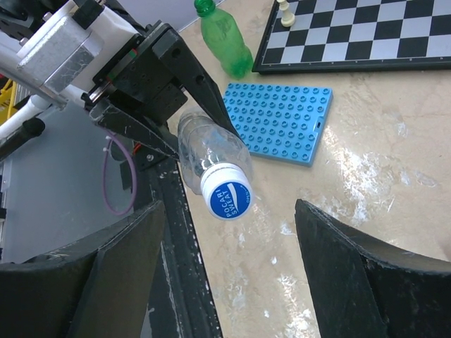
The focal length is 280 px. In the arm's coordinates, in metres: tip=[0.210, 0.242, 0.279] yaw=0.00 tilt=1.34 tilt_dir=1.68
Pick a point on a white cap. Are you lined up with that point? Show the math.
White cap: at (226, 188)
Going straight down, the gripper lands at: (241, 215)
Offset right in the image ~ -0.004 m
Offset up in the image ~ 0.013 m
Image right, in the arm's axes = (cos(yaw), sin(yaw)) = (cos(0.00), sin(0.00)) = (1.000, 0.000)
Image up, in the arm's axes = (-sin(yaw), cos(yaw)) = (0.000, 1.000)
Move = offset right * image right + offset up * image up = -0.004 * (1.000, 0.000) + 0.013 * (0.000, 1.000) = (-0.004, 0.013) m
Target = tip + move = (0.210, 0.242) + (-0.004, 0.013) = (0.206, 0.255) m
Length of the move = sqrt((-0.004)**2 + 0.013**2) = 0.014 m
Lined up (within 0.02 m)? 0.014 < 0.02, so yes
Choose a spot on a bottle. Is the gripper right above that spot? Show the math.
Bottle: at (223, 38)
Going straight down, the gripper lands at: (241, 215)
Offset right in the image ~ -0.084 m
Offset up in the image ~ 0.341 m
Image right, in the arm's axes = (cos(yaw), sin(yaw)) = (cos(0.00), sin(0.00)) = (1.000, 0.000)
Image up, in the arm's axes = (-sin(yaw), cos(yaw)) = (0.000, 1.000)
Move = offset right * image right + offset up * image up = -0.084 * (1.000, 0.000) + 0.341 * (0.000, 1.000) = (-0.084, 0.341) m
Target = tip + move = (0.210, 0.242) + (-0.084, 0.341) = (0.126, 0.583) m
Length of the move = sqrt((-0.084)**2 + 0.341**2) = 0.351 m
Lined up (within 0.02 m)? 0.351 >= 0.02, so no
